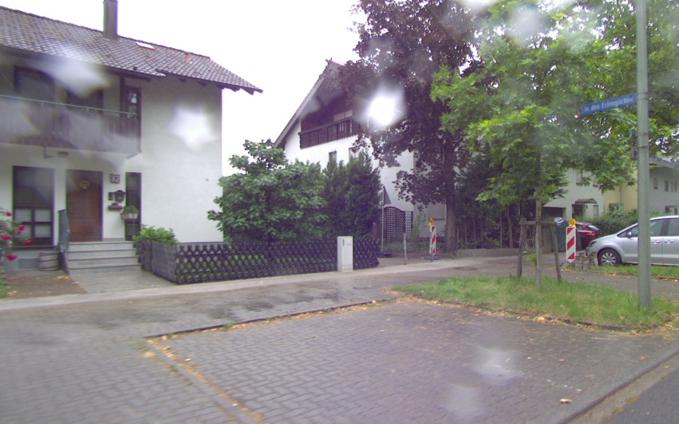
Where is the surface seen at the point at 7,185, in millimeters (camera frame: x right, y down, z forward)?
(-9057, -692, 12893)

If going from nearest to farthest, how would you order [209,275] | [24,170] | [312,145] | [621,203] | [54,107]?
[209,275], [54,107], [24,170], [312,145], [621,203]

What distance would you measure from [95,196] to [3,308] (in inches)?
284

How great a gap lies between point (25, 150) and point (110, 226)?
2.96m

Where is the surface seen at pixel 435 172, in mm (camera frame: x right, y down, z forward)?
(3949, -1577, 18759)

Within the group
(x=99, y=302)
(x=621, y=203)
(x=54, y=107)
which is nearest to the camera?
(x=99, y=302)

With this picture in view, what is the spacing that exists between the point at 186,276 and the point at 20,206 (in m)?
5.84

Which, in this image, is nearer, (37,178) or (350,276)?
(350,276)

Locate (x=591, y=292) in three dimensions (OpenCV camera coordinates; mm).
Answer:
(4296, 1313, 7638)

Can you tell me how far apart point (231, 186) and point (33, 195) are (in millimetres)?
5450

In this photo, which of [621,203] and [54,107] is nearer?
[54,107]

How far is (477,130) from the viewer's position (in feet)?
27.2

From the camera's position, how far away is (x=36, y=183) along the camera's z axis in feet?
44.1

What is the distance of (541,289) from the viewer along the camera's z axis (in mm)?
8062

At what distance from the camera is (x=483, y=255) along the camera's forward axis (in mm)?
17839

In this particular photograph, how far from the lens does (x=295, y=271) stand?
1253cm

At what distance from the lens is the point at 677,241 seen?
42.4 ft

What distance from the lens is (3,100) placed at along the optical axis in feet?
38.7

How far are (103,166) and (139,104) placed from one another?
2263mm

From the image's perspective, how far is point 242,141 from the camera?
13467 mm

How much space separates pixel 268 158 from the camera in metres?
13.7

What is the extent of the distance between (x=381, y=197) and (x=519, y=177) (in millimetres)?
11719

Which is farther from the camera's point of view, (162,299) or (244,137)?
(244,137)
